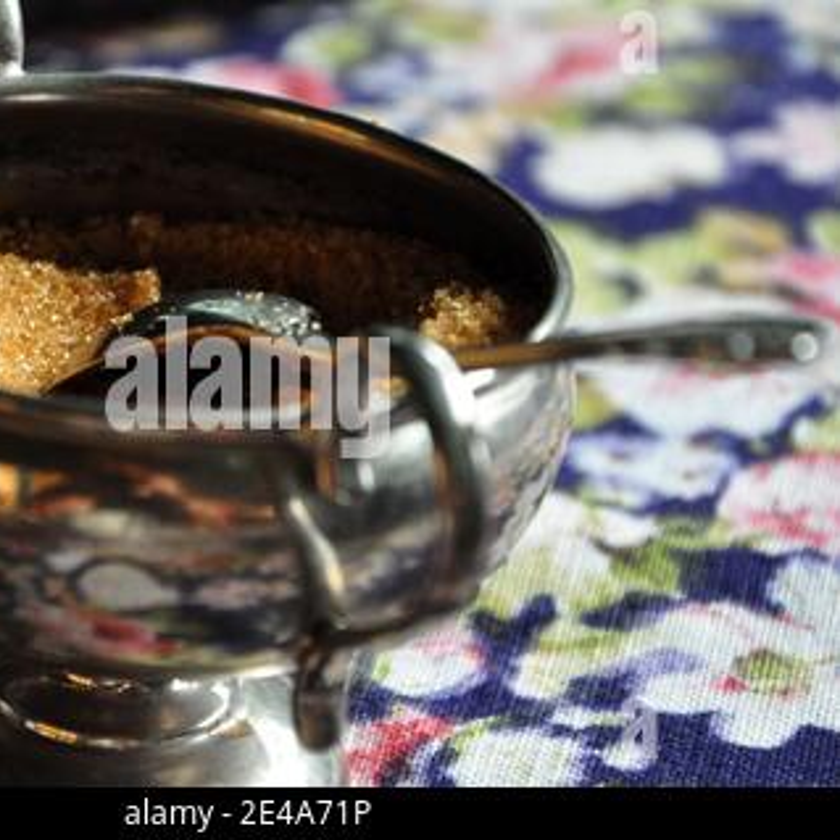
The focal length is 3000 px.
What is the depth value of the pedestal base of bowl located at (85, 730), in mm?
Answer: 428 millimeters
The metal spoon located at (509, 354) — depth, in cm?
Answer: 38.2 centimeters
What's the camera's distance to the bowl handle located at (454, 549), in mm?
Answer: 366 millimeters
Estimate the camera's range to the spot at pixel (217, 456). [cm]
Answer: 37.1 centimeters
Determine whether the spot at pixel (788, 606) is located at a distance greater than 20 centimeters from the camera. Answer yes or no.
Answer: yes
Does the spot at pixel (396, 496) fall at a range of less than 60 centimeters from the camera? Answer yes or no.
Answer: yes
